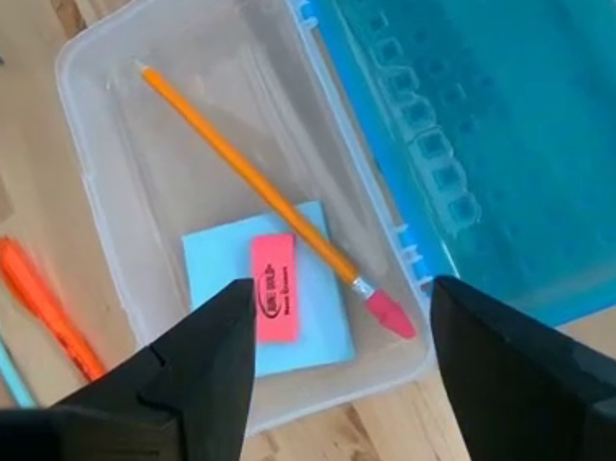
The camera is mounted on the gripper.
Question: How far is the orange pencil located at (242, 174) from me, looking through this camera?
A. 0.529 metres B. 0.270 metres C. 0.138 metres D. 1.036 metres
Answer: B

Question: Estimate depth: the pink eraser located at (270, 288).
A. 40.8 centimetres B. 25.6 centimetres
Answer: B

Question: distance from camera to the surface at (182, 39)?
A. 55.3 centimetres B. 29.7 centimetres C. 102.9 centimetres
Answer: B

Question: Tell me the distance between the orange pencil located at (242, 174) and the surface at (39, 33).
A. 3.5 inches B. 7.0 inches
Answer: B

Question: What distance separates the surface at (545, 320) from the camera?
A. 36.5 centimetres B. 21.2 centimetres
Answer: B

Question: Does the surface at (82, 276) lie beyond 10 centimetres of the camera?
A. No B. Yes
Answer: B

